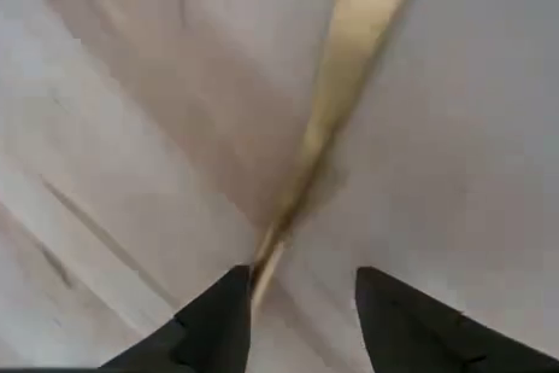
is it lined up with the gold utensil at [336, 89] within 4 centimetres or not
no
